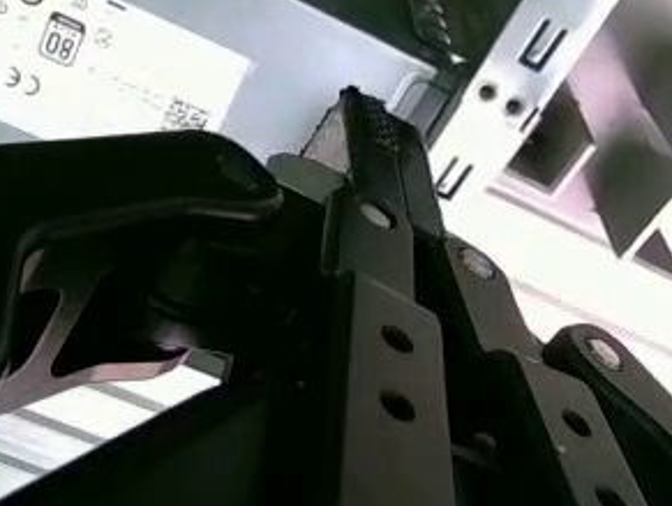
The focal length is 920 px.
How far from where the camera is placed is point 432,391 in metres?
0.092

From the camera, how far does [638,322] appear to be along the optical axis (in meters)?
0.458

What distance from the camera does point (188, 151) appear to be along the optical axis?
0.378 feet

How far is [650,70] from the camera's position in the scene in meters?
0.376

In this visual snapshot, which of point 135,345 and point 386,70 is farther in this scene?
point 386,70

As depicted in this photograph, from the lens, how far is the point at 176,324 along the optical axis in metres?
0.110

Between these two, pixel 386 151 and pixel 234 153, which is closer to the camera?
pixel 234 153

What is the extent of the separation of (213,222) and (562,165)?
272mm

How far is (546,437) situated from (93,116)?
16.0cm

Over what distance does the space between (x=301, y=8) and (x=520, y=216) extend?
0.239 metres

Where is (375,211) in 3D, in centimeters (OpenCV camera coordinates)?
(0.5, -0.6, 12.9)

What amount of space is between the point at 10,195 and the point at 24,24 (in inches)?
5.14

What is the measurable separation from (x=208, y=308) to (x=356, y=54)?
0.113 meters

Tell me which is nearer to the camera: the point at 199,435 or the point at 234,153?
the point at 199,435

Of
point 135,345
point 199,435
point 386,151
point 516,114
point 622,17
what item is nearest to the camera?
point 199,435

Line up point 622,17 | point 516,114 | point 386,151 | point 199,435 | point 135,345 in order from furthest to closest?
1. point 622,17
2. point 516,114
3. point 386,151
4. point 135,345
5. point 199,435

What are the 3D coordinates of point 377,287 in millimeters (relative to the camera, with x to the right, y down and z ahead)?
(5, 4, 105)

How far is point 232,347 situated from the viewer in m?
0.115

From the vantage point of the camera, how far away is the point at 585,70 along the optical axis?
0.377m

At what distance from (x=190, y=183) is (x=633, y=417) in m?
0.061

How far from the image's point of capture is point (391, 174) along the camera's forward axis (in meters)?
0.143

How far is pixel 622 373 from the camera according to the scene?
121 millimetres

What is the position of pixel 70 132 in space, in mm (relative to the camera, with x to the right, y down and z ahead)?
(-66, -30, 225)
